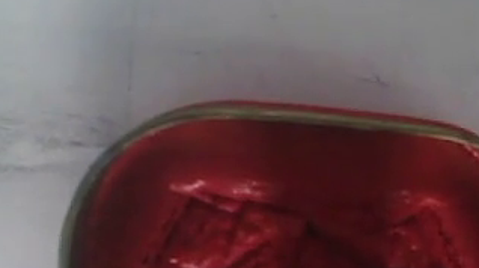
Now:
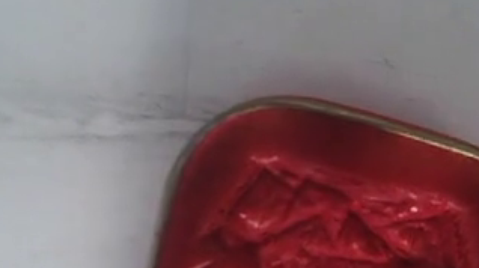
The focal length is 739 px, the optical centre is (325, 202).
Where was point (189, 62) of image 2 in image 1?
[131, 76]
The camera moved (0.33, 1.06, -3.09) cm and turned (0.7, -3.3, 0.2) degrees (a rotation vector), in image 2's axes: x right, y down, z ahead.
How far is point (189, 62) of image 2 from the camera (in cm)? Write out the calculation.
Match in image 1: (131, 76)
Lens distortion: small
With the camera's turn undone = (131, 76) rotated by (-0.7, 3.3, -0.2) degrees = (176, 87)
Disparity in y = 87 - 62 = 25 px
Pixels from centre = 87 - 202 = -115 px
Depth = (focal length * move down - pixels from centre * move ahead) / disparity = (739 * 1.06 - (-115) * (-3.09)) / 25 = (783.34 - 355.35) / 25 = 427.99 / 25 = 17.1 cm
